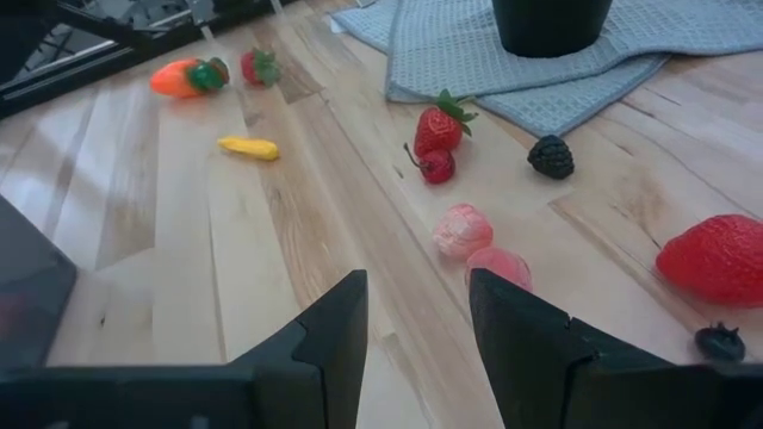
To bring the banana to the blackberry, is the motion to the right or to the left in the image?
Answer: right
is the blackberry more than 0.4 inches across
(yes/no)
Answer: yes
